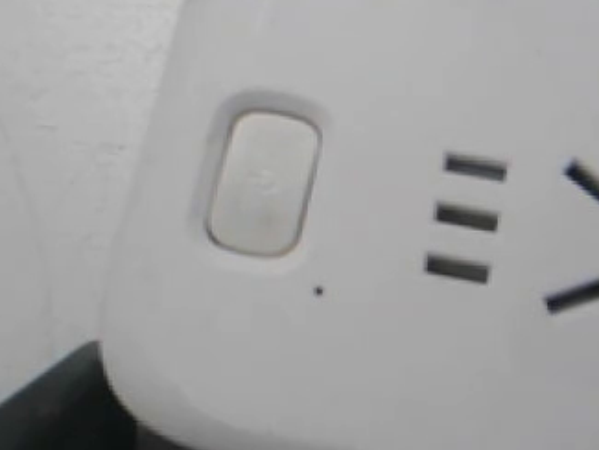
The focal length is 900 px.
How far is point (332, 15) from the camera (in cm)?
10.2
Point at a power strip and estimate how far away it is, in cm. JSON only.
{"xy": [417, 244], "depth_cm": 9.4}
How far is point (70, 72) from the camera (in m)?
0.147
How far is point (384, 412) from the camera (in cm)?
9.0
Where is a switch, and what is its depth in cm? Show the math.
Position in the image: (264, 177)
Endpoints: (248, 254), (278, 115)
Apparent span = sqrt((278 - 248)**2 + (254 - 115)**2) = 142 px
Physical span ~ 1.6 cm
Depth = focal length * physical span / apparent span = 900 * 1.6 / 142 = 10.1 cm
